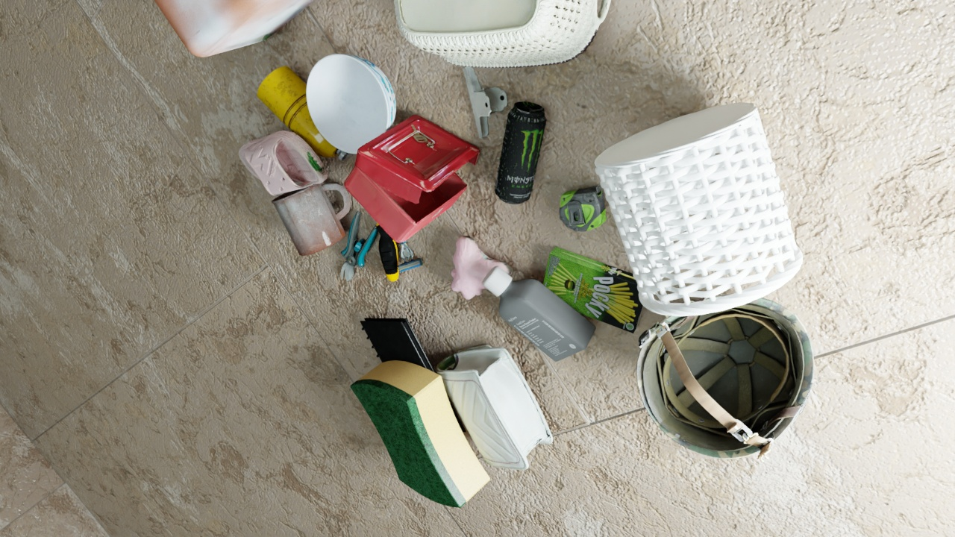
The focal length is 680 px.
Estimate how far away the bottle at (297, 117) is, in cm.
107.9
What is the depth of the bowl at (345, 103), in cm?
101.4
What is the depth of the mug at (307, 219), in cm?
116.0
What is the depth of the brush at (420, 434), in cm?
120.5
